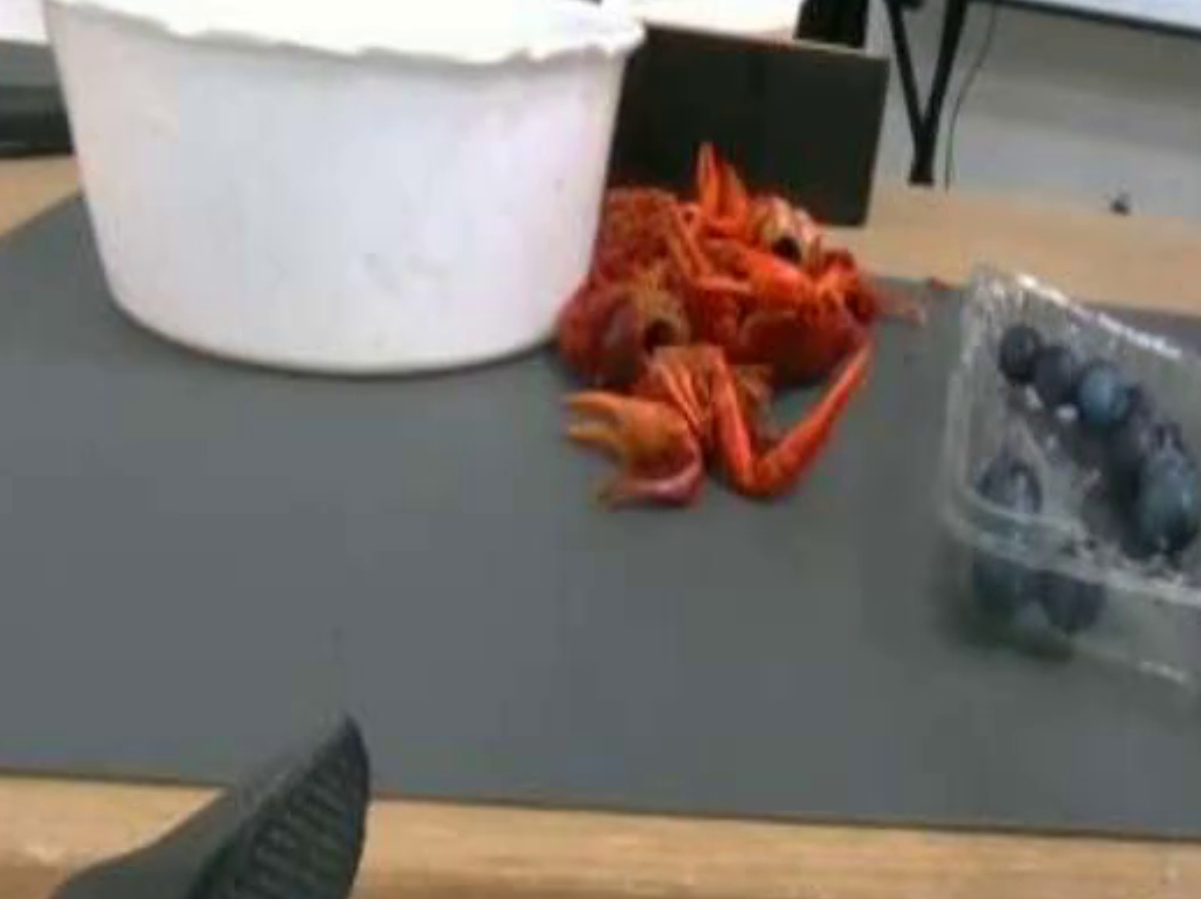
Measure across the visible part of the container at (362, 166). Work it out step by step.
True size ≈ 18.7 cm
Edge pixels: (73, 124), (599, 202)
Size in the image = √((599 − 73)² + (202 − 124)²) = 532 px
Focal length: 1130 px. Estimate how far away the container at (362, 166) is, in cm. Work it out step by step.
Distance from the camera = focal length × true size / size in the image = 1130 × 18.7 / 532 = 39.7 cm
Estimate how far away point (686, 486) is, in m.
0.360
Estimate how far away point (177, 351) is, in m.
0.411
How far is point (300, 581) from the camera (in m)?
0.301
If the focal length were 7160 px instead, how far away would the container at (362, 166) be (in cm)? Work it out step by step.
Distance from the camera = focal length × true size / size in the image = 7160 × 18.7 / 532 = 251.7 cm
